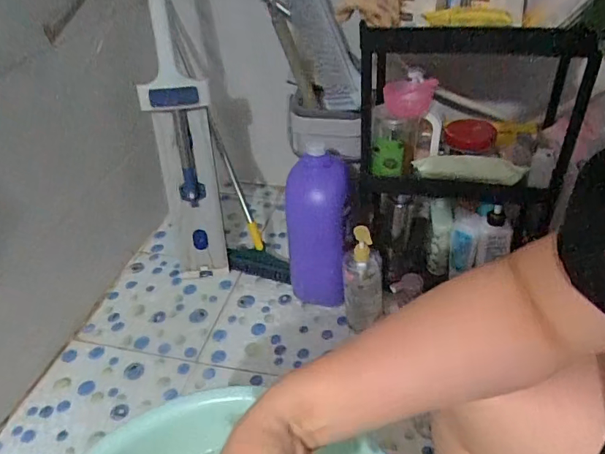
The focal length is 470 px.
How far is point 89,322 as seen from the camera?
1074 mm

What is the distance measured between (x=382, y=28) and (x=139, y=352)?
78.5 cm

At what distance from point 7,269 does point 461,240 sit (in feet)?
3.114

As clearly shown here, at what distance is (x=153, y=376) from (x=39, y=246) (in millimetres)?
400

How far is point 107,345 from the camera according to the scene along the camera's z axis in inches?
39.68

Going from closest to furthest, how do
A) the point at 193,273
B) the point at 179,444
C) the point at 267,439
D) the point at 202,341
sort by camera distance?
the point at 267,439 → the point at 179,444 → the point at 202,341 → the point at 193,273

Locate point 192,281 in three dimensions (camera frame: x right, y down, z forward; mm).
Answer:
(-263, 132, 1131)

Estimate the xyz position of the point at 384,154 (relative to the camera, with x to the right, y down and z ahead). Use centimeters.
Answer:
(14.7, -12.9, 83.7)

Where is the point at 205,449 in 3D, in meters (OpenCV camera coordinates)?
(-0.098, 0.227, 0.477)

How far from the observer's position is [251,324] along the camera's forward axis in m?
1.032

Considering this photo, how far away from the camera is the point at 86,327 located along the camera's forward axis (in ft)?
3.473

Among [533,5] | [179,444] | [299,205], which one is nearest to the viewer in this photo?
[179,444]

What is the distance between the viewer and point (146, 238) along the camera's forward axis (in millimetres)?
1192

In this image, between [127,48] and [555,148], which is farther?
[127,48]

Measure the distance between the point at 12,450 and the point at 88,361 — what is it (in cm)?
19.3

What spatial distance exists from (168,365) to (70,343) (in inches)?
9.32

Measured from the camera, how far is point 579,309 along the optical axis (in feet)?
0.934

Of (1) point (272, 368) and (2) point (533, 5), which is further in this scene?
(1) point (272, 368)

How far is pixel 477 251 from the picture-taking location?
3.253 ft

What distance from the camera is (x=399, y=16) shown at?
78.9 centimetres

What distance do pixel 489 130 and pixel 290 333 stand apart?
1.959 ft

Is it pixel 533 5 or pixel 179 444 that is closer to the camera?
pixel 179 444

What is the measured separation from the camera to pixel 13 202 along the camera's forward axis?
3.457 feet
